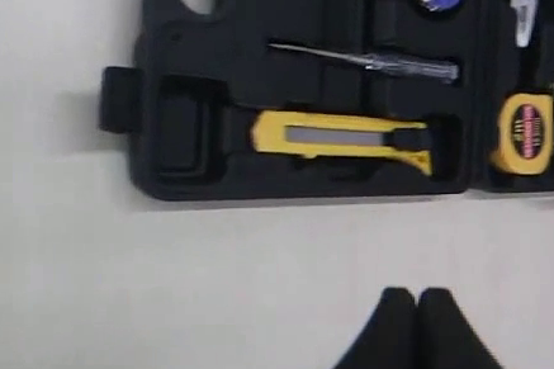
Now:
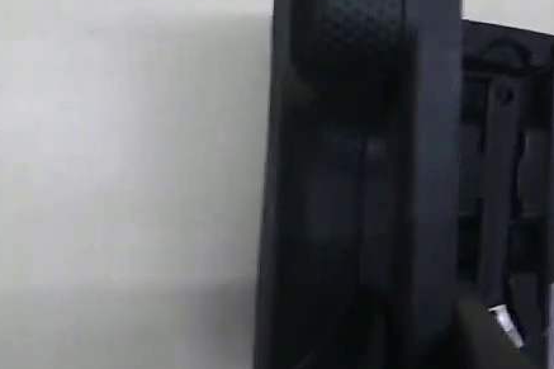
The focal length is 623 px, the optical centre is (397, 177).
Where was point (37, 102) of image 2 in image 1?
out of view
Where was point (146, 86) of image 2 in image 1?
out of view
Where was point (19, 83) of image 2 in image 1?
out of view
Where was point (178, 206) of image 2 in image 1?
out of view
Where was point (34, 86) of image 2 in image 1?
out of view
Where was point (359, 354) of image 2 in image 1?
on the gripper
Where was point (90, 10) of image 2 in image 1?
out of view
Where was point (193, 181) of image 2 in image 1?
out of view
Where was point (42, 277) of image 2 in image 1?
out of view
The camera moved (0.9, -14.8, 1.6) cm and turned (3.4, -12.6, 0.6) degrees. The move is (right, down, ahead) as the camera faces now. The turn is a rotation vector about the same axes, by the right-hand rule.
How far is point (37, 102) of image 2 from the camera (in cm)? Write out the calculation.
Match in image 1: out of view, so can't triangulate
Depth ~ 27.4 cm
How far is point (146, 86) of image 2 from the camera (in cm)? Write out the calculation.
Match in image 1: out of view, so can't triangulate
Depth ~ 29.3 cm
